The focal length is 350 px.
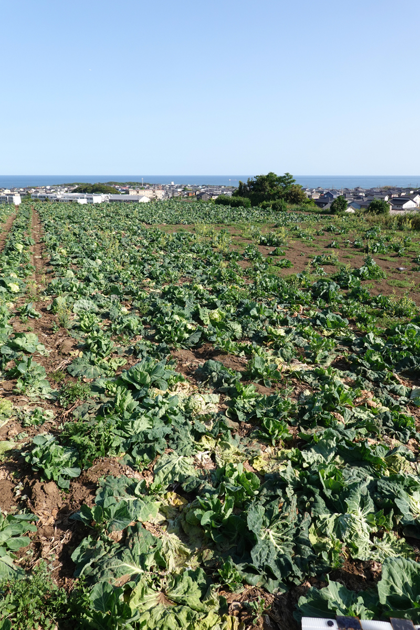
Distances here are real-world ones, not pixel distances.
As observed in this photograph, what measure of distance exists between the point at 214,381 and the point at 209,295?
4863 millimetres

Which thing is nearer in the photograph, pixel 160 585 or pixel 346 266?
pixel 160 585

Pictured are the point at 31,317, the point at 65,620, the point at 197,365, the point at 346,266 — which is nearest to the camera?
the point at 65,620

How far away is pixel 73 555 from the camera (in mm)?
3408

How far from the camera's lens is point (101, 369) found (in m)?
6.59

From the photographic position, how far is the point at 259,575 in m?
3.31

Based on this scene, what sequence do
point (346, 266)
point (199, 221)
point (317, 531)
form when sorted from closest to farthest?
point (317, 531) → point (346, 266) → point (199, 221)

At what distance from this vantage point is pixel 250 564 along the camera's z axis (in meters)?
3.38

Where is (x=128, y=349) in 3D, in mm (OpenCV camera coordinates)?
(-1782, 762, 7535)

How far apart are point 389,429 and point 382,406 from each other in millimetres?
688

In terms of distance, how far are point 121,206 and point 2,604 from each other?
40365 mm

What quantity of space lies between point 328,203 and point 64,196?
53.5m

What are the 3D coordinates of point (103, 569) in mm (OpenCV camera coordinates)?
(-1013, 2429, 3289)

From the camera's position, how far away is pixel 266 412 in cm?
554

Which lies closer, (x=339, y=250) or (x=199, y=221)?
(x=339, y=250)

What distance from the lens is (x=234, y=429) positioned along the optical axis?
5398 millimetres

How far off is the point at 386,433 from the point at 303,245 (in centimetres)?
1527

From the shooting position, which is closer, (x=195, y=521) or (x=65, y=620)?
(x=65, y=620)

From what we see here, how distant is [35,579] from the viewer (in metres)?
3.09

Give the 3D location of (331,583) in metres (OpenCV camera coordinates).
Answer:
(1.06, 2.34, 3.01)

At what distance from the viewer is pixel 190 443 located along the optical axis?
4.91 m

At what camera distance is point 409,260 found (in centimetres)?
1579

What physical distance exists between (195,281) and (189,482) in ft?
28.6
